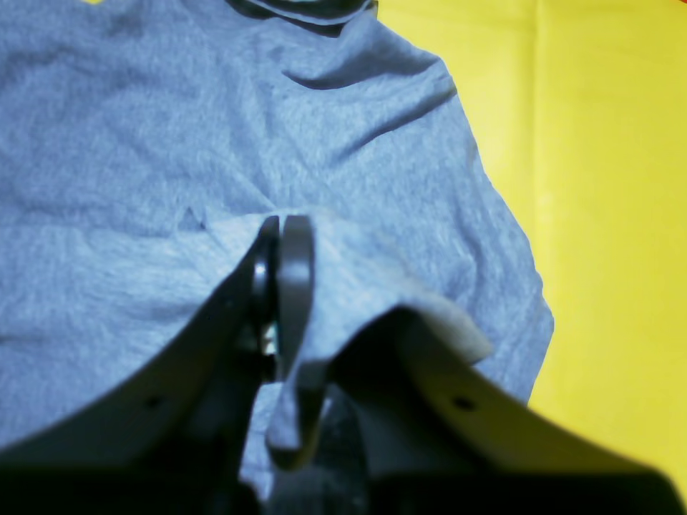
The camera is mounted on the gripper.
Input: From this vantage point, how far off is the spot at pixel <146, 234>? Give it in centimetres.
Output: Roughly 21.3 centimetres.
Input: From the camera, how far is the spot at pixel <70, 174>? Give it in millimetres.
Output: It's roughly 219 millimetres from the lens.
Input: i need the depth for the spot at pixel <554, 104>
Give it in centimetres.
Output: Roughly 30.0 centimetres from the viewpoint.
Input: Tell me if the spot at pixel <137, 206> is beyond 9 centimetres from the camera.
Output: yes
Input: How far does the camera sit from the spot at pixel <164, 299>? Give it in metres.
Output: Maybe 0.198 metres.
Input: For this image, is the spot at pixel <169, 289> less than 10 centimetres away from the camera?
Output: no
